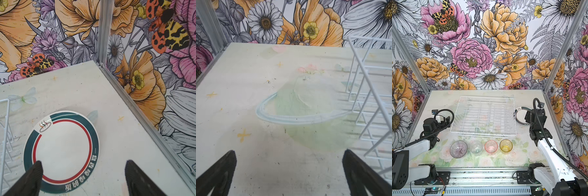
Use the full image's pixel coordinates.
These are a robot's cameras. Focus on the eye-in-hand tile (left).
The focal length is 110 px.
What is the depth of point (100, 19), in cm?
44.1
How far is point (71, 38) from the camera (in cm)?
46.0
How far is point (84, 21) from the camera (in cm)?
43.3
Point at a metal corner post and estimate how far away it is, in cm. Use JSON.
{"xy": [103, 33], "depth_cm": 46.6}
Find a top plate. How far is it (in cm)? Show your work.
Pixel: (62, 149)
Opposite edges: (39, 121), (85, 181)
Span in the image = √((85 - 39)² + (181 - 121)²) = 76 px
Physical span ≈ 17.9 cm
Depth = focal length × physical span / span in the image = 110 × 17.9 / 76 = 25.9 cm
